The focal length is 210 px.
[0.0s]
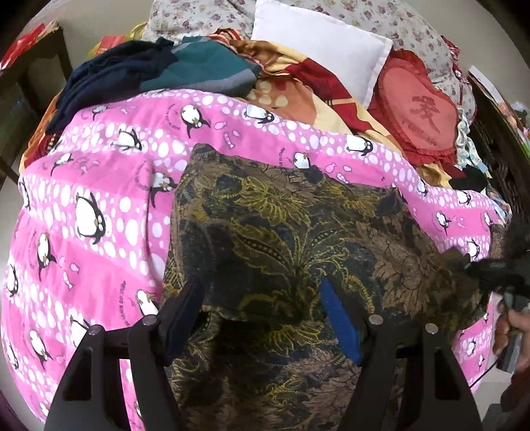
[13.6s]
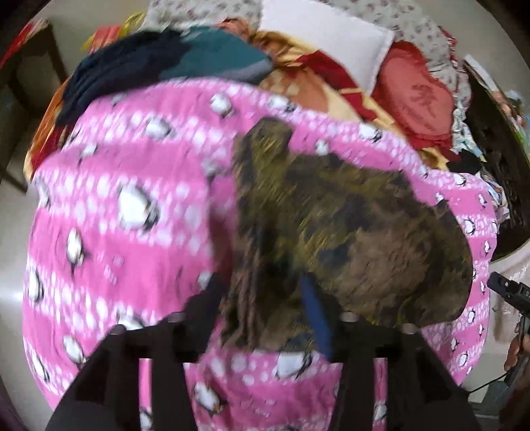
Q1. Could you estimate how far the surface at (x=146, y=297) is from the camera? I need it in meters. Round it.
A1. 0.18 m

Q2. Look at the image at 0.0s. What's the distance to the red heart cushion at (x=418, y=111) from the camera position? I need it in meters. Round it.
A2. 0.44 m

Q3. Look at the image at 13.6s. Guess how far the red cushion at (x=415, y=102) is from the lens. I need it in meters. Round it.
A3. 0.46 m

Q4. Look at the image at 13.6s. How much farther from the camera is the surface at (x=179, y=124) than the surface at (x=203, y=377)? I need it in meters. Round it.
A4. 0.08 m

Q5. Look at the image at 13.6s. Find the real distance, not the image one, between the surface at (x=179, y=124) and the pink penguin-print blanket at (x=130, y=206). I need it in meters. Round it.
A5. 0.14 m

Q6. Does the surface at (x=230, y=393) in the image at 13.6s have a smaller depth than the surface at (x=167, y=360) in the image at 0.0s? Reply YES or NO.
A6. NO

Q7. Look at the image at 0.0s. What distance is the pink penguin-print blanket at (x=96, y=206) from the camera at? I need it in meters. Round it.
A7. 0.15 m

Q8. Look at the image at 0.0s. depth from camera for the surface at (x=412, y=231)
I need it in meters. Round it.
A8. 0.29 m

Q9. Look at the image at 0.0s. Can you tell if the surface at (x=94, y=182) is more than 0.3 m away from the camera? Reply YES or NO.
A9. NO

